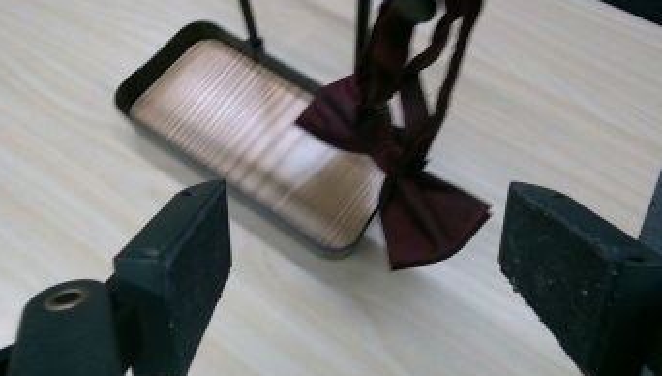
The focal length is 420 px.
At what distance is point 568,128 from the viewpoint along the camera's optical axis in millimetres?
322

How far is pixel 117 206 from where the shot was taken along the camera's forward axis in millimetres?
291

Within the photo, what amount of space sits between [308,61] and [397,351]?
0.754ft

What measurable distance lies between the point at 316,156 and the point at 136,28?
0.662 feet

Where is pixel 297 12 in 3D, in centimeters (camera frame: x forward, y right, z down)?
(36.6, -3.0, -15.4)

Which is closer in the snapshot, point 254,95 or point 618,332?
point 618,332

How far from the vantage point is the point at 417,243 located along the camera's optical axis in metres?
0.206

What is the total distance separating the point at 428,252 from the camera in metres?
0.202

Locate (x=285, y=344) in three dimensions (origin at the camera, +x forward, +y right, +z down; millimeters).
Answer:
(258, -28, 95)

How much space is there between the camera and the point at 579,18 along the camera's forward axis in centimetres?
36.8

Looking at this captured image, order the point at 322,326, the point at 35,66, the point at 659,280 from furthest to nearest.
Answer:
the point at 35,66 > the point at 322,326 > the point at 659,280

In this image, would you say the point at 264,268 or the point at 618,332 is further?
the point at 264,268

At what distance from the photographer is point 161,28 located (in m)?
0.357

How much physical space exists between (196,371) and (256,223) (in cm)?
9.7

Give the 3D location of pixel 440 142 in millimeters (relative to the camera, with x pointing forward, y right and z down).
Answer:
(315, 82, -34)

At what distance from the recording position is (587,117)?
327 millimetres

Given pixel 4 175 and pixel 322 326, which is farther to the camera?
pixel 4 175

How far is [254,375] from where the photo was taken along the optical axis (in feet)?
0.823

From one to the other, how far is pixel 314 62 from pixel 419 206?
0.599 feet

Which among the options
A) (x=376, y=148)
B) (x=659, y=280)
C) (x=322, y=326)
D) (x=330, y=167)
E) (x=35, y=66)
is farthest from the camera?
(x=35, y=66)

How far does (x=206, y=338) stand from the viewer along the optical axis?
0.847 feet

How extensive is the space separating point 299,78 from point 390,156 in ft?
0.402

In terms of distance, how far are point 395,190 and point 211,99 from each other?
171mm
